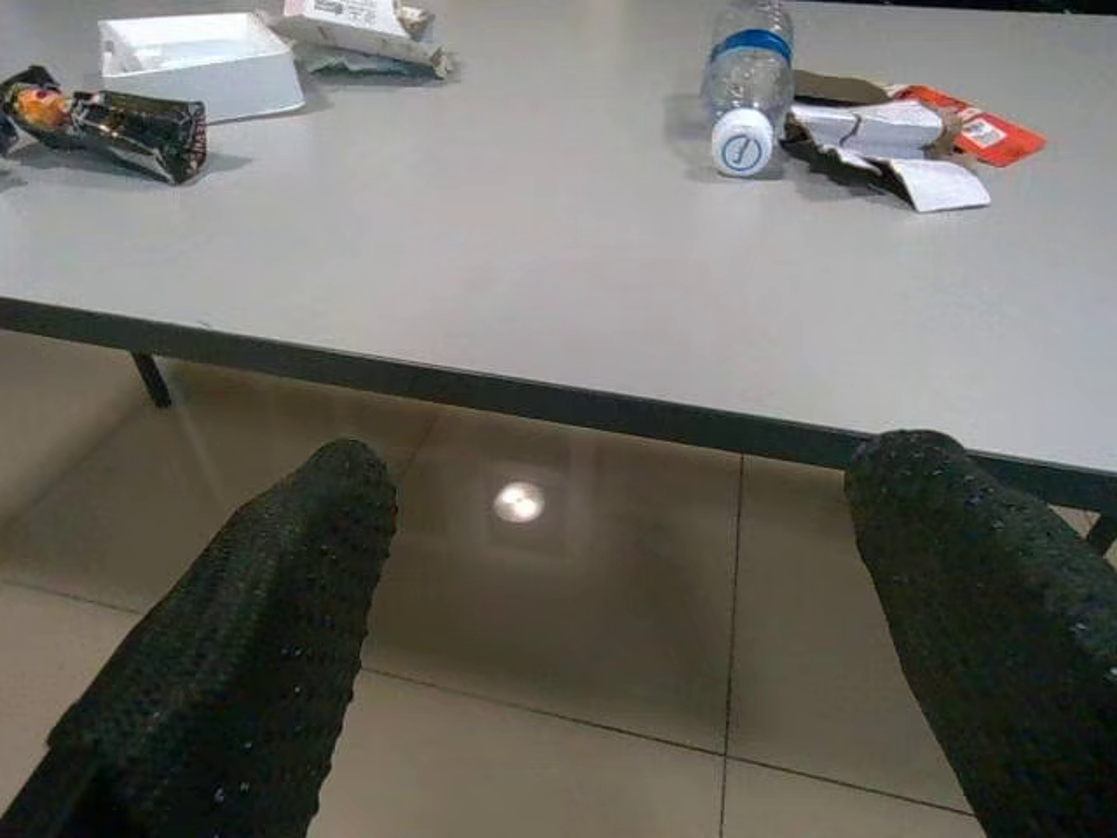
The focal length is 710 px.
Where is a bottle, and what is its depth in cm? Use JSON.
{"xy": [746, 86], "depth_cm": 39.6}
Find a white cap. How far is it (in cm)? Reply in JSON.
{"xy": [742, 144], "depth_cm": 37.5}
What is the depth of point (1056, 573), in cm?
6.1
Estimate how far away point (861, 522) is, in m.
0.095
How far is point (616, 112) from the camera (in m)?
0.476
